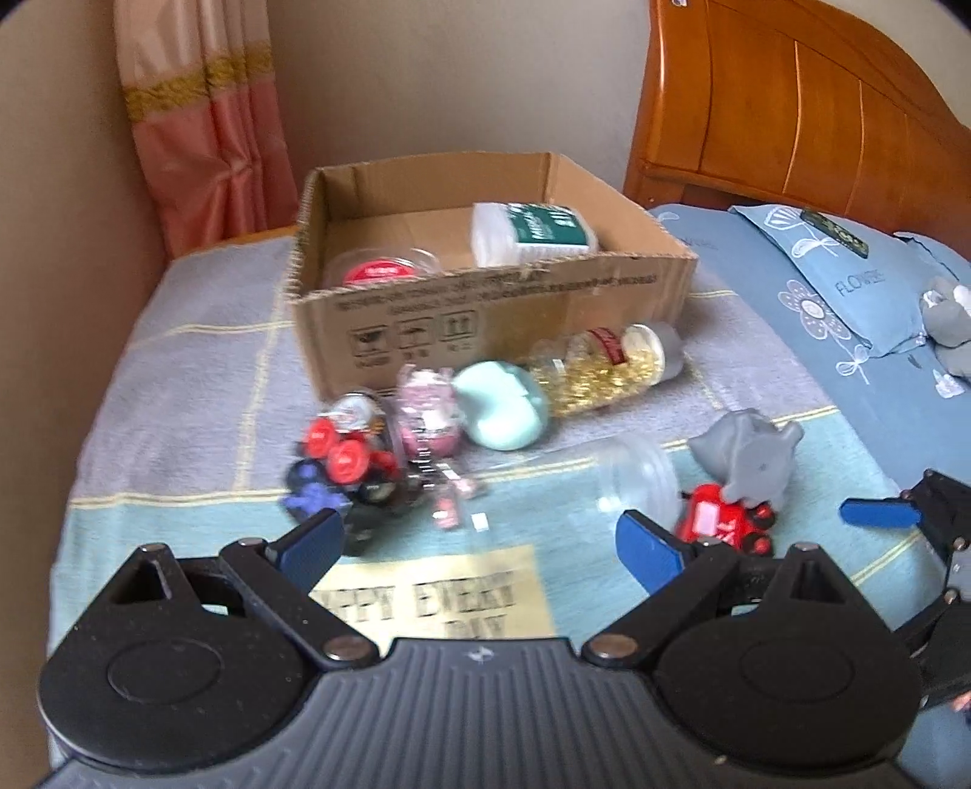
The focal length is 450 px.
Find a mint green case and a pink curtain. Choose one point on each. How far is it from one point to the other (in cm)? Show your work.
Mint green case: at (501, 404), depth ≈ 24.0 cm
Pink curtain: at (201, 122), depth ≈ 44.0 cm
Gap across the image ≈ 55.7 cm
Depth gap = 44.0 − 24.0 = 20.0 cm
Total distance = √(gap across the image² + depth gap²) = √(55.7² + 20.0²) = 59.2 cm
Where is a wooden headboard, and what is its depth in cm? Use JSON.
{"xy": [789, 110], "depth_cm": 63.2}
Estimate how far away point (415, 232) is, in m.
0.390
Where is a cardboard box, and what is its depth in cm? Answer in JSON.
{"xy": [486, 316], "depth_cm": 24.5}
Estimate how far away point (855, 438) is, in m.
0.262
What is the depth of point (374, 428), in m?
0.233
